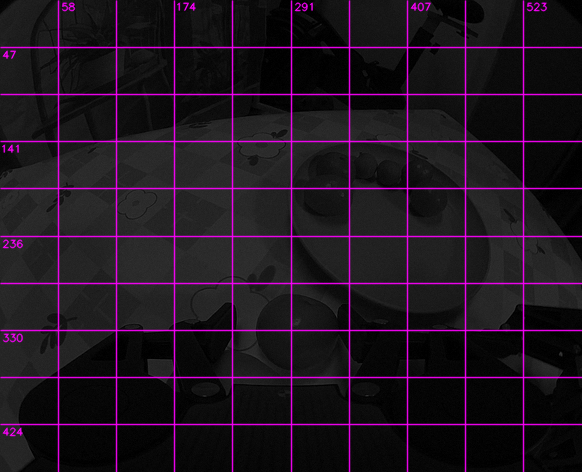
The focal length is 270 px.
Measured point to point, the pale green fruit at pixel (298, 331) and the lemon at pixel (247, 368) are 0.031 m apart.
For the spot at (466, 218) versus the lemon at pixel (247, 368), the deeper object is the spot at (466, 218).
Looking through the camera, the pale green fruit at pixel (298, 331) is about 0.128 m away.
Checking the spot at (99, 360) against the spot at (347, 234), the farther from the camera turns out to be the spot at (347, 234).
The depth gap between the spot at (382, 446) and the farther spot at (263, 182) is 0.222 m.
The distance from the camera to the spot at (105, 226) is 0.216 m.
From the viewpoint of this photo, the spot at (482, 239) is 0.208 m away.
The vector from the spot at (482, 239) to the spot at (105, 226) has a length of 0.356 m.
